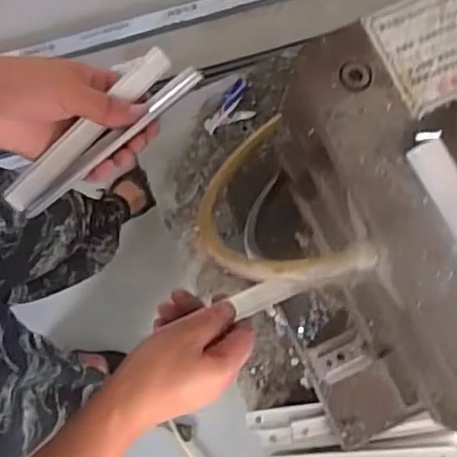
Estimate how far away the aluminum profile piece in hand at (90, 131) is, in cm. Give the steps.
Edges: (7, 201), (162, 50)
True size ~ 16.2 cm
Apparent size = sqrt((162 - 7)**2 + (201 - 50)**2) = 216 px
Focal length ~ 650 px
Distance = focal length * true size / apparent size = 650 * 16.2 / 216 = 48.8 cm
